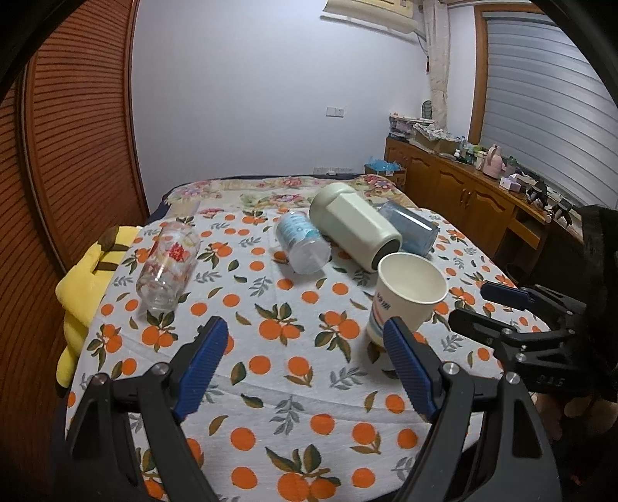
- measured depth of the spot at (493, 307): 0.28 metres.
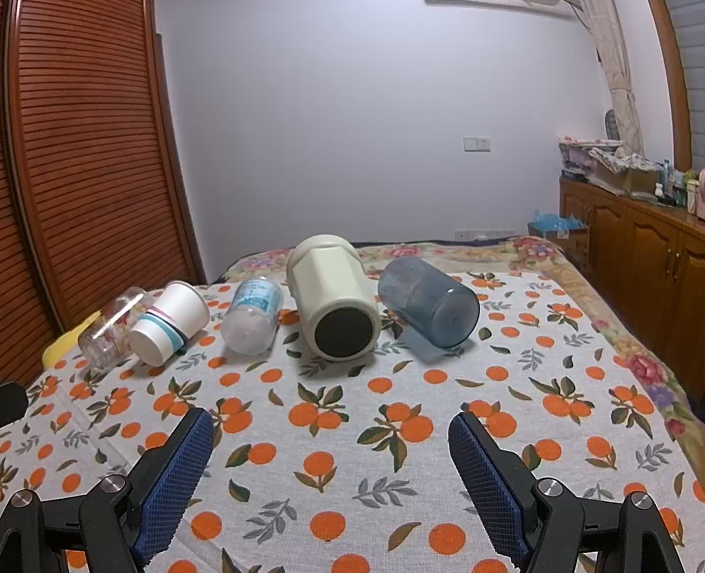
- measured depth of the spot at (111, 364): 0.33 metres.
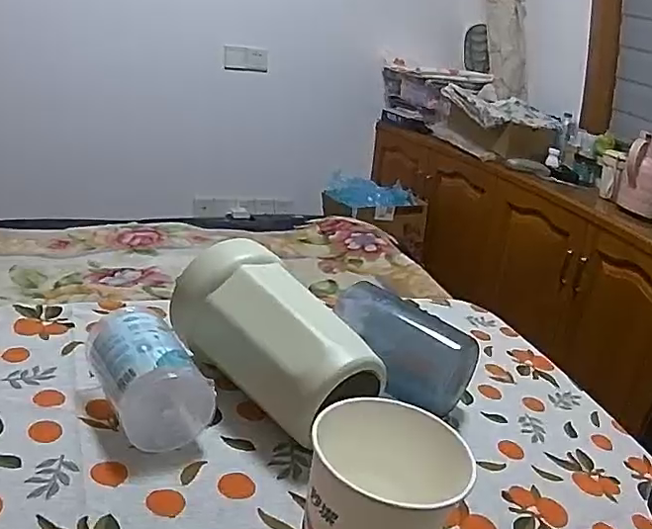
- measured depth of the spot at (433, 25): 2.51 metres.
